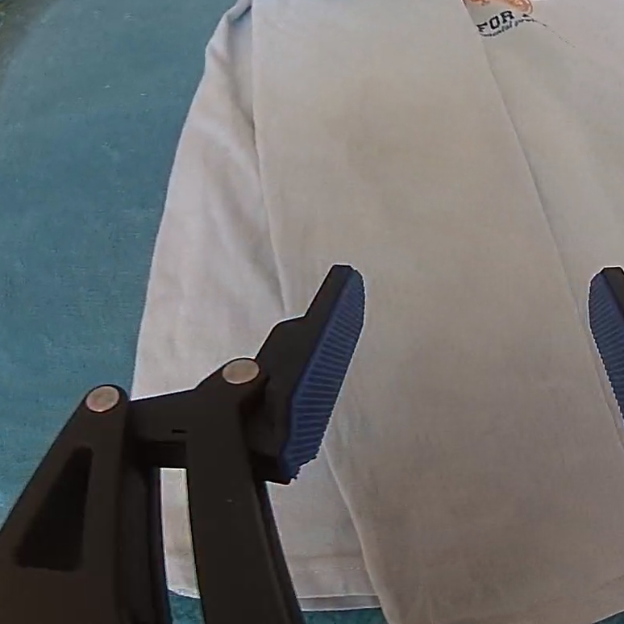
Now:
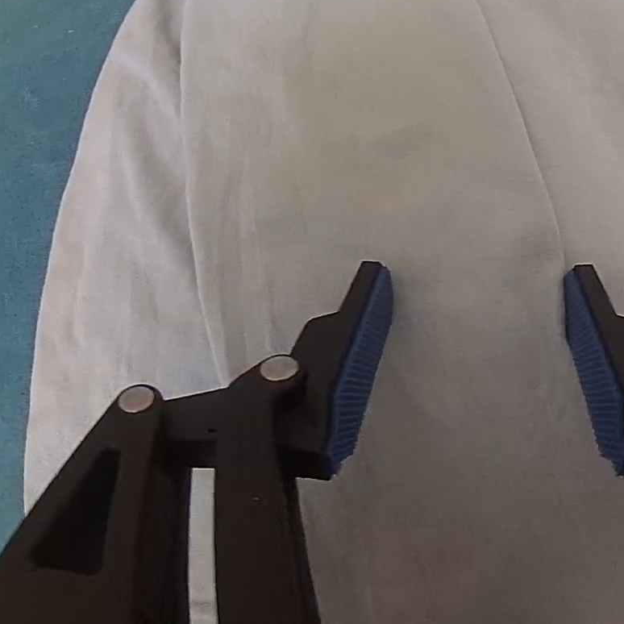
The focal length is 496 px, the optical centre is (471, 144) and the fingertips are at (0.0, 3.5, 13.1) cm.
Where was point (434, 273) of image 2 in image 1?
[463, 302]
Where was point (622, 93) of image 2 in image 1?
[612, 155]
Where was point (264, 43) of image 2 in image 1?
[324, 116]
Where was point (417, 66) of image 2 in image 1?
[449, 137]
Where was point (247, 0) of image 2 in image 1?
[305, 76]
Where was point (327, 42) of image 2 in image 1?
[374, 114]
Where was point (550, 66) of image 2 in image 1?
[554, 136]
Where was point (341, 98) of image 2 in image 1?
[390, 164]
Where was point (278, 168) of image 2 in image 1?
[345, 221]
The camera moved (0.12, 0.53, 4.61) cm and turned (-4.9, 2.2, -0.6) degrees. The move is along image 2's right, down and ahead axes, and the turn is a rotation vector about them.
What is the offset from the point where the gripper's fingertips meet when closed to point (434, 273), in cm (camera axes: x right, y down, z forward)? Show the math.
Match in image 1: (463, 302)
Lens distortion: too large to triangulate
Depth ≈ 12.1 cm
Right of the camera = (x - centre x) * depth / focal length = (434 - 471) * 12.1 / 496 = -0.9 cm
Down from the camera = (y - centre y) * depth / focal length = (273 - 144) * 12.1 / 496 = 3.1 cm
Offset = (right, down, depth) - fingertips = (-0.9, 3.1, 12.1) - (0.0, 3.5, 13.1) = (-0.9, -0.4, -1.0) cm
Is that point where the fingertips would close? yes
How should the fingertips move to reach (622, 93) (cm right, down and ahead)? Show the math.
Match in image 1: (612, 155)
Lens distortion: small
Without the rotation = (612, 155) rotated by (4.9, -2.2, 0.6) degrees = (592, 114)
Shift in x = 592 - 622 = -30 px
Pixels from centre = 592 - 471 = 121 px
Depth = (focal length * move right - pixels from centre * move ahead) / shift = (496 * 0.12 - 121 * 4.61) / (-30) = (59.52 - 557.81) / (-30) = -498.29 / (-30) = 16.6 cm
Right of the camera ≈ 5.3 cm
Down from the camera ≈ -1.8 cm
Offset = (right, down, depth) - fingertips = (5.3, -1.8, 16.6) - (0.0, 3.5, 13.1) = (5.3, -5.3, 3.5) cm
Is that point where the fingertips would close? no
